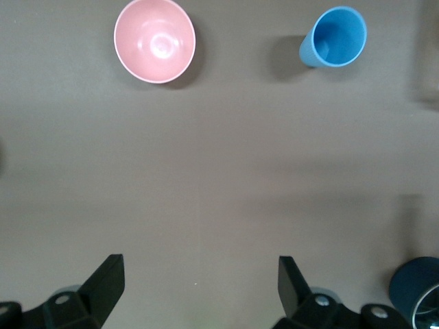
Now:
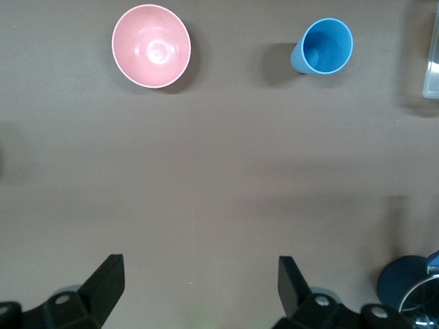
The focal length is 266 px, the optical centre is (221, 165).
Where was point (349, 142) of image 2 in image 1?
[360, 138]
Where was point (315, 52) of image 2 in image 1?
[326, 44]
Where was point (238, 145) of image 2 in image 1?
[244, 142]
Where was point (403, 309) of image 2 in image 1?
[417, 312]
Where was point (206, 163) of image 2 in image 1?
[211, 161]
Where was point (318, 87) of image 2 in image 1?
[328, 81]
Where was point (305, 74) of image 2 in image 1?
[315, 68]
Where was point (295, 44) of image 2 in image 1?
[304, 36]
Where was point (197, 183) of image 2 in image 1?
[202, 181]
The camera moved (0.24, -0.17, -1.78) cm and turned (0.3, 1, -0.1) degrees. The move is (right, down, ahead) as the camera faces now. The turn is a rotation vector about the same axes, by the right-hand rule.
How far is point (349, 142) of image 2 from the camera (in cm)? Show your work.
In image 1: (360, 138)
Lens distortion: small
With the camera's turn undone = (360, 138) rotated by (-0.3, -1, 0.1) degrees = (354, 140)
Parallax in x = 354 - 349 = 5 px, too small to triangulate
Estimated depth ~ 55.7 cm
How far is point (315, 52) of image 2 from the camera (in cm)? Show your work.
In image 1: (326, 44)
Lens distortion: small
With the camera's turn undone = (326, 44) rotated by (-0.3, -1, 0.1) degrees = (321, 47)
Parallax in x = 321 - 315 = 6 px, too small to triangulate
Estimated depth ~ 51.3 cm
